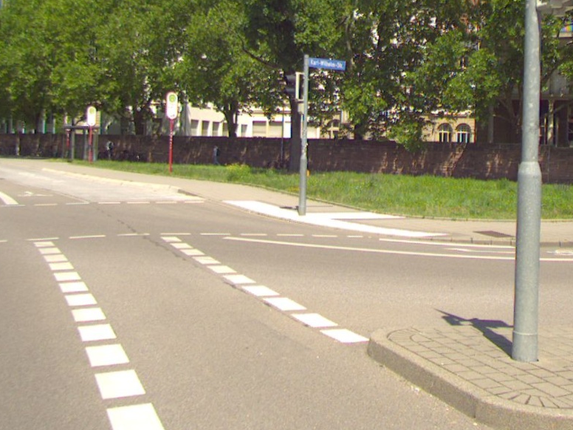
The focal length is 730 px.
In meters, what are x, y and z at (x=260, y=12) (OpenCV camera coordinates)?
(-1.01, -7.63, 28.37)

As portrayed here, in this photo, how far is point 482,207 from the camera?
17.9 metres

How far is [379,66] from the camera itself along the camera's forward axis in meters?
47.8

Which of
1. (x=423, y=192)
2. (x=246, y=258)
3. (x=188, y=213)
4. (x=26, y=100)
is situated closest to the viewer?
(x=246, y=258)

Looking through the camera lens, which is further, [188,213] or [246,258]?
[188,213]

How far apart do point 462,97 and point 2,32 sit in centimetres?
4387

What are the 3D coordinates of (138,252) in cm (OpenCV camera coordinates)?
(-199, 47, 1024)

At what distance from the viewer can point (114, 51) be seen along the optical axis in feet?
170

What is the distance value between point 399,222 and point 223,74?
116 ft

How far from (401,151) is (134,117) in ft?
89.0

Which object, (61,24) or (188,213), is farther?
(61,24)

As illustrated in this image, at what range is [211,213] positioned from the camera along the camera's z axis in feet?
51.8

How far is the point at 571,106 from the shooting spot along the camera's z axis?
52647 millimetres

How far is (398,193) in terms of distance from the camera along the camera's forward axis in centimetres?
2157

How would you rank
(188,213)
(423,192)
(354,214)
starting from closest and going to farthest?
1. (188,213)
2. (354,214)
3. (423,192)

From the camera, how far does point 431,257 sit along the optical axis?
11.1 metres

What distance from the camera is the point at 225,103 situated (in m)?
57.5

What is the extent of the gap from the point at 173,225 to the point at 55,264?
4.16 meters

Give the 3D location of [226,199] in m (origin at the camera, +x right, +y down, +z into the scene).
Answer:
(-1.50, -0.38, 18.83)

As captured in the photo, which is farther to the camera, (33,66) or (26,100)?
(26,100)

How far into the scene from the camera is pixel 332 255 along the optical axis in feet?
34.9

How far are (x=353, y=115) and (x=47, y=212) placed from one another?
31626 millimetres

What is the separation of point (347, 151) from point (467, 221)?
33.9 m
